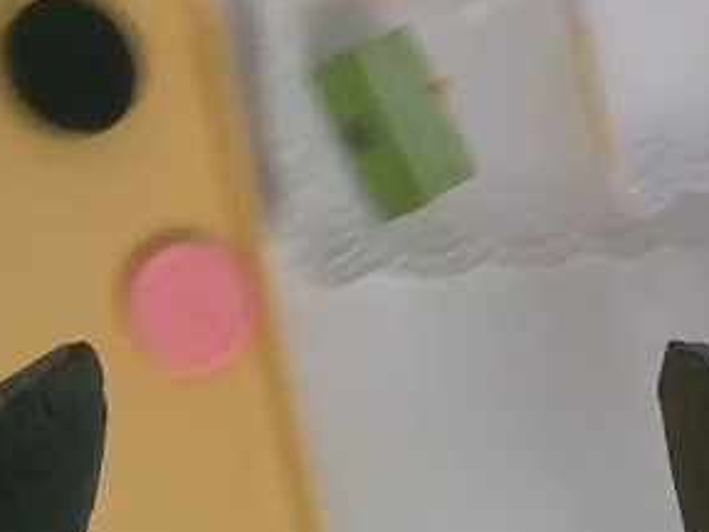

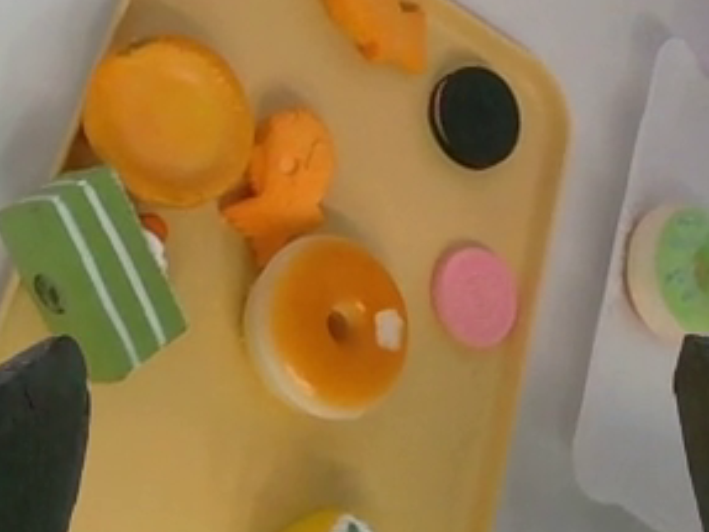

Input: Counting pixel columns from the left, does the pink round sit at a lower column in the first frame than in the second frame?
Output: Yes.
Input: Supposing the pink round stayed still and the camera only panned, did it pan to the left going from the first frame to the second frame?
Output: Yes.
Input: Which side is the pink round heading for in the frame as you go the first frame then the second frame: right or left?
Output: Right.
